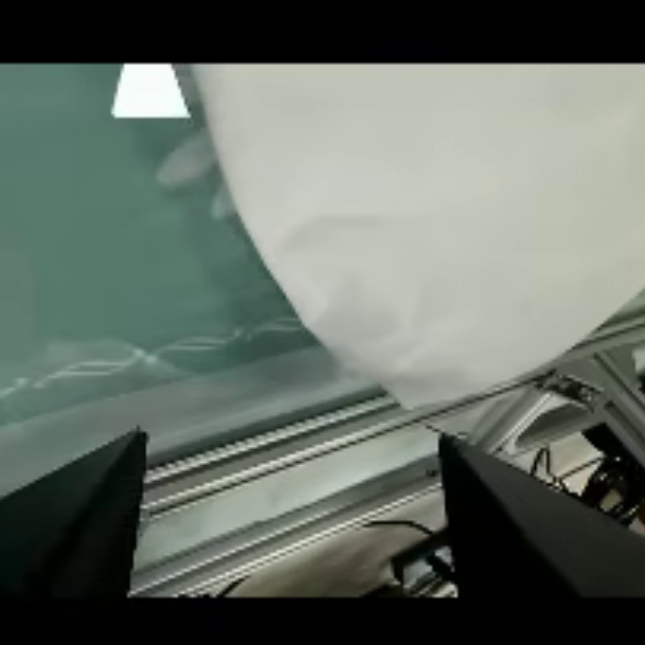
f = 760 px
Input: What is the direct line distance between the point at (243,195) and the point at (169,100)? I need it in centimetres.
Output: Approximately 3.9 centimetres.
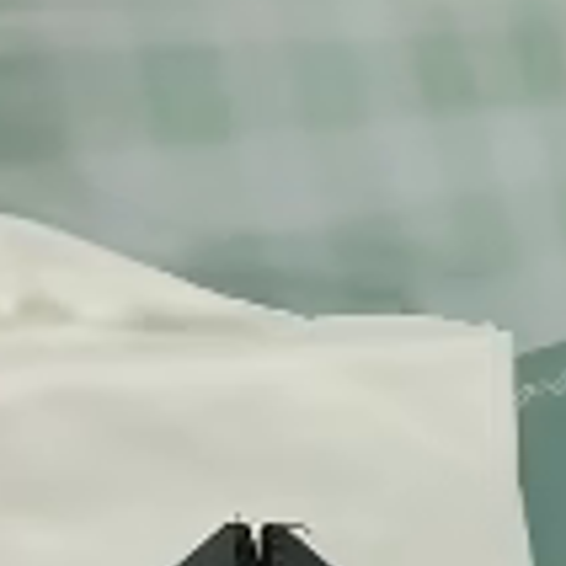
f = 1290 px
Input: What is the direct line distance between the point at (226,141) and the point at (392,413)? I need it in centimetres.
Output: Approximately 13.3 centimetres.
